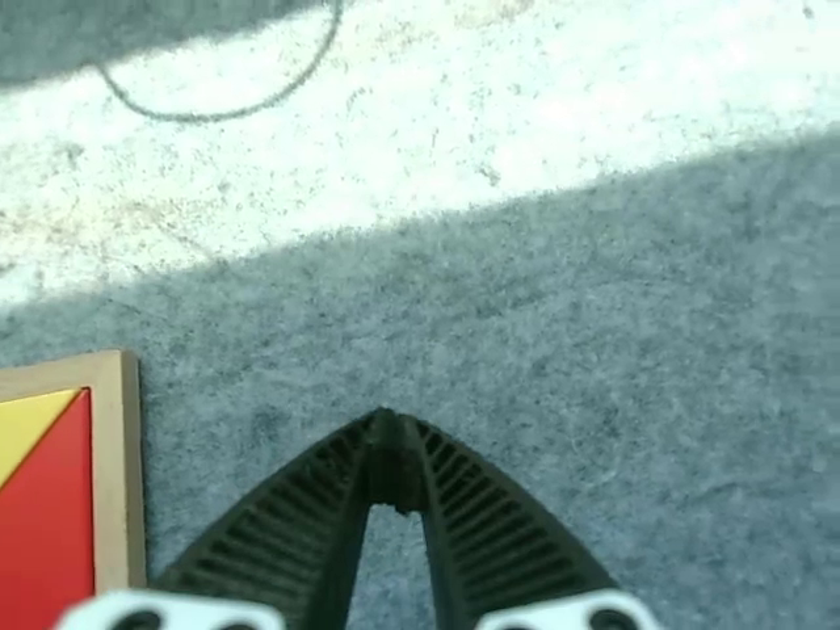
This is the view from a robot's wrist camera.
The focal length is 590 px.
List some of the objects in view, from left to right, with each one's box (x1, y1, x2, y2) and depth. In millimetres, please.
wooden tangram puzzle tray: [0, 350, 144, 630], 162 mm
yellow triangle block: [0, 390, 79, 488], 169 mm
red triangle block: [0, 390, 94, 630], 159 mm

